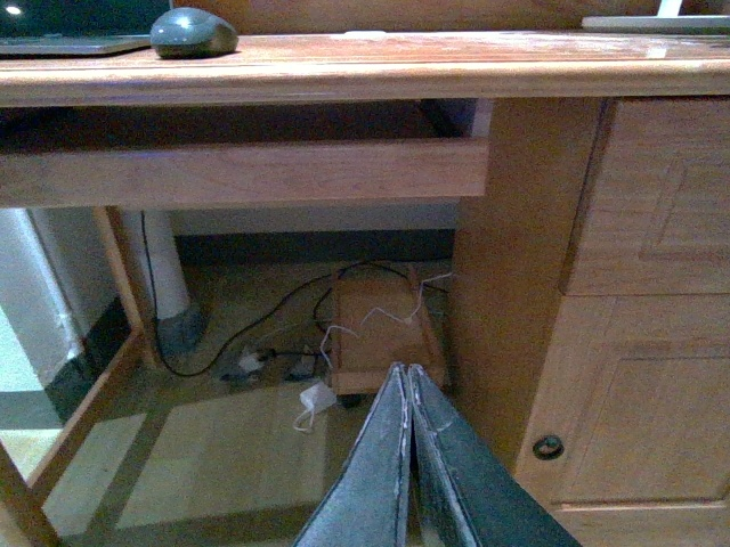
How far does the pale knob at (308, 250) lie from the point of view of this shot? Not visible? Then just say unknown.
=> unknown
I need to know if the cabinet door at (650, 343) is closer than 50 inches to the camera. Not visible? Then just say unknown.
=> Yep.
